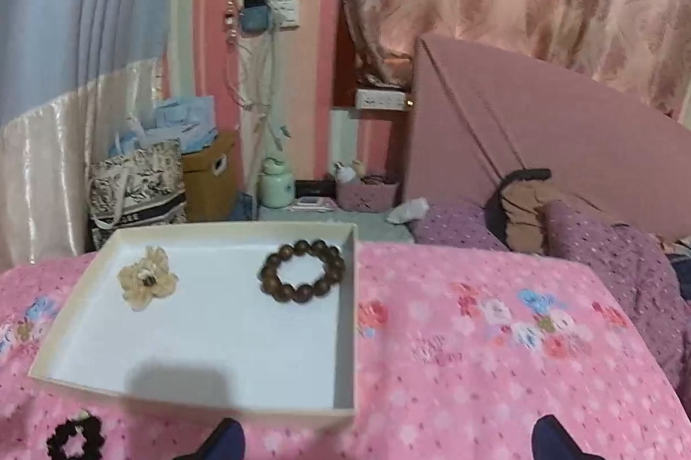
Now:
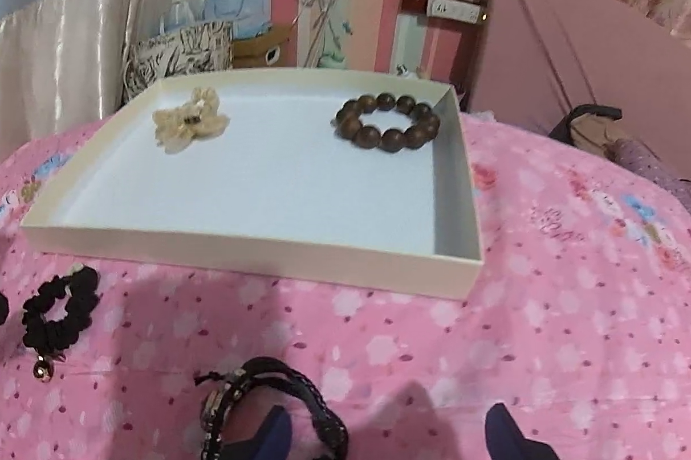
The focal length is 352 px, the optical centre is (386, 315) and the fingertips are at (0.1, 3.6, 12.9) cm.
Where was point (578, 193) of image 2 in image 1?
[466, 310]
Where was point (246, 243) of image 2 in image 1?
[199, 409]
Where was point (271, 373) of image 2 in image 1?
out of view
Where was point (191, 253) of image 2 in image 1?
[164, 411]
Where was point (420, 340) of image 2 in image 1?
out of view
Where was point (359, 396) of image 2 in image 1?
out of view
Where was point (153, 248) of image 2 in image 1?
[137, 406]
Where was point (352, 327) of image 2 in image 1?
[277, 458]
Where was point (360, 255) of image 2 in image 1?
[272, 415]
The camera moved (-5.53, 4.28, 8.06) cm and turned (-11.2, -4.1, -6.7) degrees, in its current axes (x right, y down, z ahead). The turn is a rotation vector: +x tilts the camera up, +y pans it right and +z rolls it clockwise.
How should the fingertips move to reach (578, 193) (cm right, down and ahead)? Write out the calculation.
In image 1: (466, 310)
Lens distortion: too large to triangulate
Depth ≈ 25.3 cm
Right of the camera ≈ 16.3 cm
Down from the camera ≈ -10.4 cm
Offset = (right, down, depth) − fingertips = (16.3, -10.4, 25.3) − (0.1, 3.6, 12.9) = (16.2, -14.0, 12.4) cm
Would closing now pinch that exact spot? no
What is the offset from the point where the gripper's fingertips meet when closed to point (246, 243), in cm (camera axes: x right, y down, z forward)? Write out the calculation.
In image 1: (199, 409)
Lens distortion: too large to triangulate
Depth ≈ 16.2 cm
Right of the camera ≈ -6.9 cm
Down from the camera ≈ -3.6 cm
Offset = (right, down, depth) − fingertips = (-6.9, -3.6, 16.2) − (0.1, 3.6, 12.9) = (-7.0, -7.2, 3.3) cm
Would closing now pinch that exact spot? no
